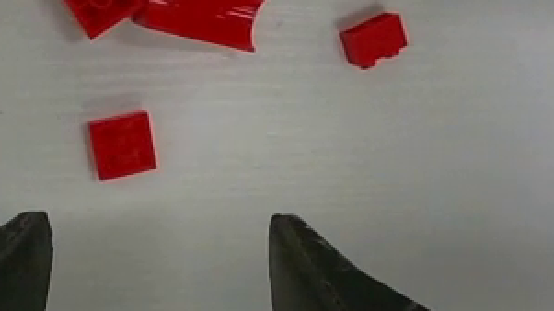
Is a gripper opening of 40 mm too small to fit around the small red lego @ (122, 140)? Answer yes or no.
no
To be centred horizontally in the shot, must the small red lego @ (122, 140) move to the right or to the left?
right
